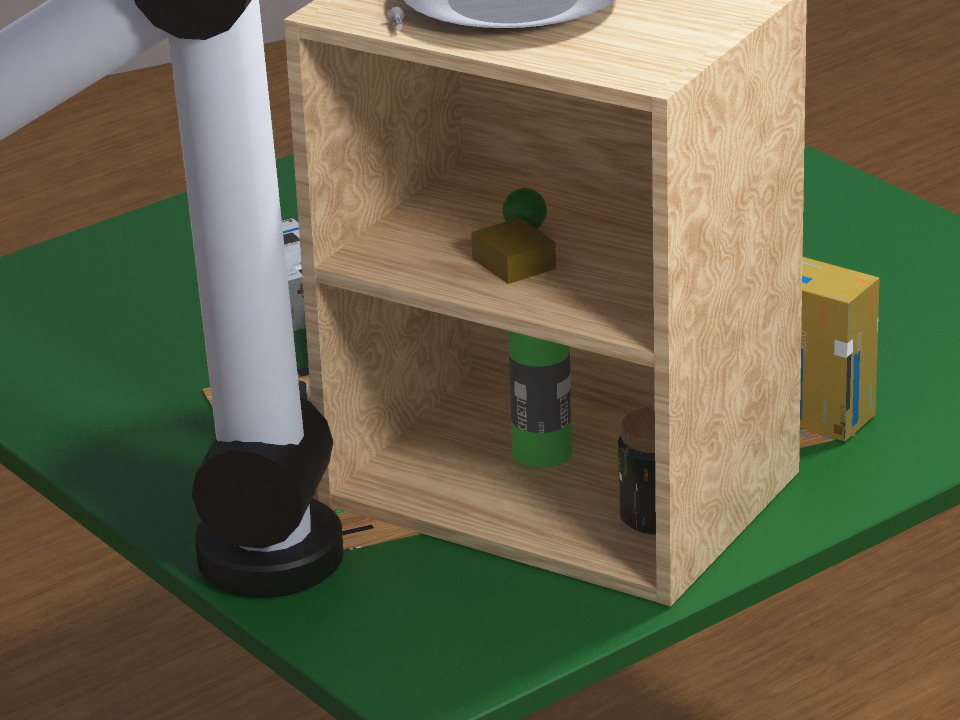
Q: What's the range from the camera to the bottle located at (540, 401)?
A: approximately 3.10m
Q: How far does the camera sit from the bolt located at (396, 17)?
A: approximately 2.84m
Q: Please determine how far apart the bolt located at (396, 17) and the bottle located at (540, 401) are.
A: approximately 0.45m
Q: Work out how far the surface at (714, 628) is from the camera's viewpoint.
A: approximately 4.49m
